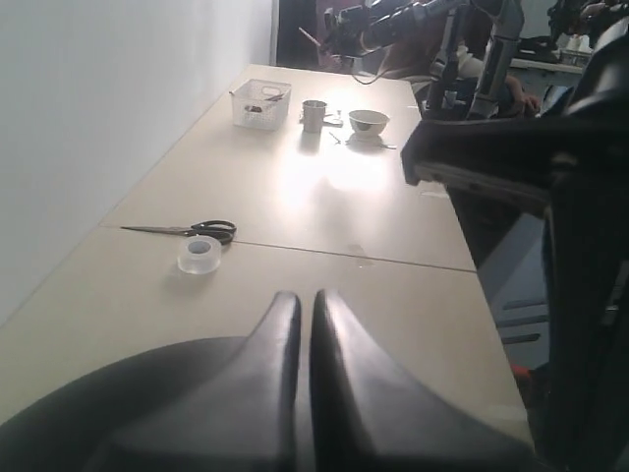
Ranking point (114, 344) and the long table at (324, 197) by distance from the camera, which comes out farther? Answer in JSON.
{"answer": "long table at (324, 197)"}

